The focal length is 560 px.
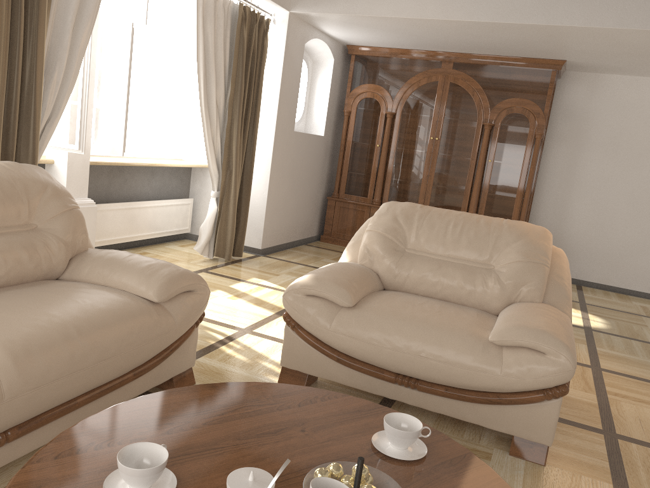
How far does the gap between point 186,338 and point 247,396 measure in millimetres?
837

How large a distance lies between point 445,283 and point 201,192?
352cm

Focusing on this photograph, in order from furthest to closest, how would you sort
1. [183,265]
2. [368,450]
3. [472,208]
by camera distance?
[472,208]
[183,265]
[368,450]

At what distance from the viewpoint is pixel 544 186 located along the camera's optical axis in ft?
20.9

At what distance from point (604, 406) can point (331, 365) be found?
154cm

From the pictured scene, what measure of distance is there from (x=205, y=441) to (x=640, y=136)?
606 cm

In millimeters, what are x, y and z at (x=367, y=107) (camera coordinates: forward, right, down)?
(6479, 493, -1567)

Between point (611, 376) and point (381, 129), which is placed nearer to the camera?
point (611, 376)

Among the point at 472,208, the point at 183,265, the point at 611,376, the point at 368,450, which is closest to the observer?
the point at 368,450

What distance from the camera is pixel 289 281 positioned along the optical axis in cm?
471

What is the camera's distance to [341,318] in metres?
2.56

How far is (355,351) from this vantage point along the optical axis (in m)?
2.52

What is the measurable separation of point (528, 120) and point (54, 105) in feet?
14.8

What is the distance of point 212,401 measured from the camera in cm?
162

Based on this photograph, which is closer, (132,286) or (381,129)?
(132,286)

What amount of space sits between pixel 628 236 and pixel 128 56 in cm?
530

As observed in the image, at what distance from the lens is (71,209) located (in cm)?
247

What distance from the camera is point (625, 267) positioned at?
20.2ft

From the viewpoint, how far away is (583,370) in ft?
11.5

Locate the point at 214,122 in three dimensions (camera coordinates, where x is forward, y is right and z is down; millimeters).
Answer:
(4705, -926, -1016)

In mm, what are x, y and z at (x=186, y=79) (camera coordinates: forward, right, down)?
(5545, -1360, -1616)

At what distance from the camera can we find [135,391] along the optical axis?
7.27 feet

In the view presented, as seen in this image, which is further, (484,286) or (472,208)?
(472,208)
